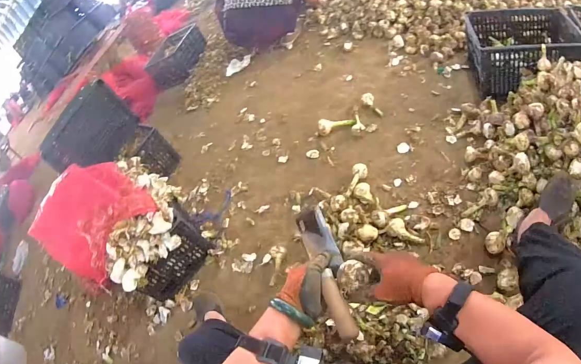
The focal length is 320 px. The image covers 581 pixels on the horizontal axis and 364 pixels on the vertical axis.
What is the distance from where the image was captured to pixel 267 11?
1466mm

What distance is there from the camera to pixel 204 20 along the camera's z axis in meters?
2.47

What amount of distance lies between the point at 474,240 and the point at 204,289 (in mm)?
829

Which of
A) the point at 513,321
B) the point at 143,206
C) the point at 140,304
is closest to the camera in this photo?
the point at 513,321

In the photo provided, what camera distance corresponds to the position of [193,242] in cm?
101.4

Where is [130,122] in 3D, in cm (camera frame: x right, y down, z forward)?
(-76.5, -27.8, 137.2)

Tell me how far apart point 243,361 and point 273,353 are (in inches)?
1.72

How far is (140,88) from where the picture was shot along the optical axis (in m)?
1.85

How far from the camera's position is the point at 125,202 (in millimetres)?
856

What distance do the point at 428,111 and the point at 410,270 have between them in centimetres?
79.5

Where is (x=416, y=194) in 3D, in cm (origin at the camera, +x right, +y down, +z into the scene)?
(36.0, 3.5, 86.1)

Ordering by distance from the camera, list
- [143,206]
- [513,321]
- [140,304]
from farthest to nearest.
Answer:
[140,304], [143,206], [513,321]

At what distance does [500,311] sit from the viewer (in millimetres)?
290

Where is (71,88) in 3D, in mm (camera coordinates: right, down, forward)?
(-2610, -1078, 3014)

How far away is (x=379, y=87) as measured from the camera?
1.18m

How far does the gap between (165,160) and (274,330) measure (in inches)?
45.57

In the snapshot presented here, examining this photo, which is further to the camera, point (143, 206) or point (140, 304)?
point (140, 304)

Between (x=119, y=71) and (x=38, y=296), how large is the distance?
65.56 inches

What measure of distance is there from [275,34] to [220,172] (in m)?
0.84

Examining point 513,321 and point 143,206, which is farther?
point 143,206

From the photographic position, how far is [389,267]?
41.4 centimetres

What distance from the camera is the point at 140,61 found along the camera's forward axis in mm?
2023
